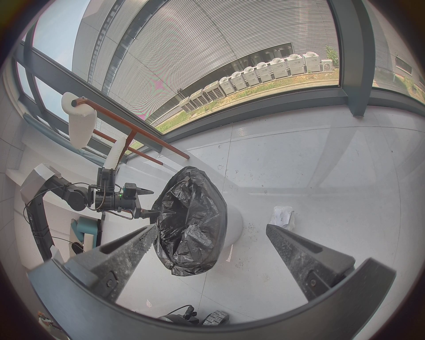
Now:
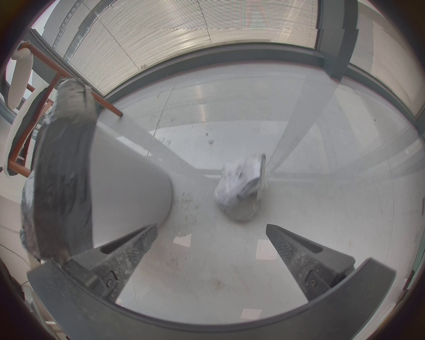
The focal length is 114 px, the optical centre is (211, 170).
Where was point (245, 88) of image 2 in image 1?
[287, 145]
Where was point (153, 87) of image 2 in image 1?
[211, 135]
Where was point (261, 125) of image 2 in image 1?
[299, 178]
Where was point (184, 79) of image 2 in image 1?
[238, 131]
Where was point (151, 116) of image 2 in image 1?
[217, 163]
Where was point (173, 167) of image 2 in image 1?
[242, 205]
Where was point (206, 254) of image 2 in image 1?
[262, 258]
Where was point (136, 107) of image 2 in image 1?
[201, 152]
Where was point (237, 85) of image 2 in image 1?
[281, 141]
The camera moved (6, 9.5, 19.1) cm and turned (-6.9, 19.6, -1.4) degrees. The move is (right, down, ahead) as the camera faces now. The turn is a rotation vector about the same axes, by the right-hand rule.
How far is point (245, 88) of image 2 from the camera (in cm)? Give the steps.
Match in image 1: (287, 145)
Lens distortion: too large to triangulate
Depth by eye ≈ 29.8 cm
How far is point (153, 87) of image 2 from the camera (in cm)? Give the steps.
Match in image 1: (211, 135)
Lens distortion: too large to triangulate
Depth by eye ≈ 44.9 cm
